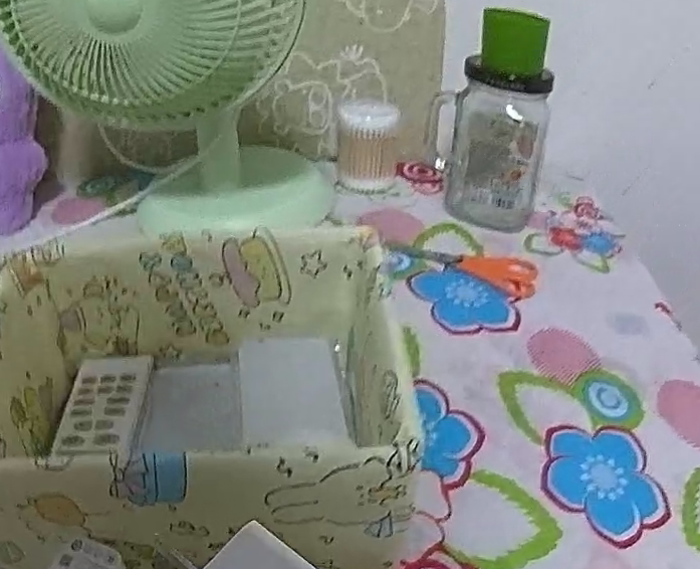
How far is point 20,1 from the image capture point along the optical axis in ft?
1.109

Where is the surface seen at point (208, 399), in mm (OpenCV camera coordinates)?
(-79, 63, 333)

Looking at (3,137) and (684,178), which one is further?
(684,178)

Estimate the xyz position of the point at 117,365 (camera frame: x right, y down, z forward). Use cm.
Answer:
(-13.4, 4.3, 33.7)

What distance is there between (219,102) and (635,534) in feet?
1.216

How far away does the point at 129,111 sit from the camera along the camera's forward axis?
40.2cm

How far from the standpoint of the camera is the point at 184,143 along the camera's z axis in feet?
2.050

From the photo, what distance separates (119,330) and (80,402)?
48mm

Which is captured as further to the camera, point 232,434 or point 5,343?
point 232,434

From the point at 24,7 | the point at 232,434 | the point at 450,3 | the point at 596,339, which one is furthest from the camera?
the point at 450,3

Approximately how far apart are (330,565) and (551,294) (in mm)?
296

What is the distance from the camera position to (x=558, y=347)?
16.07 inches

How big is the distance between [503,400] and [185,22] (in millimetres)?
297

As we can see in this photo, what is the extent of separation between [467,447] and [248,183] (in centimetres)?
31.0

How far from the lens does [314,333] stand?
35.0 centimetres

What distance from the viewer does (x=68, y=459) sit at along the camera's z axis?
0.194 meters

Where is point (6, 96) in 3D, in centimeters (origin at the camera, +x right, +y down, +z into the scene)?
(-29.7, -19.3, 48.7)

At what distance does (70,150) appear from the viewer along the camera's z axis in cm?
60.6

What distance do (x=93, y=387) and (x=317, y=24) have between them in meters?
0.409

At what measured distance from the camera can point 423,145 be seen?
639 millimetres

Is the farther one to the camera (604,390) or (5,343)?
(604,390)

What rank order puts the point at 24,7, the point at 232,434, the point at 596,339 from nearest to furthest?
the point at 232,434 → the point at 24,7 → the point at 596,339

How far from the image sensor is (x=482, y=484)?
31.2cm
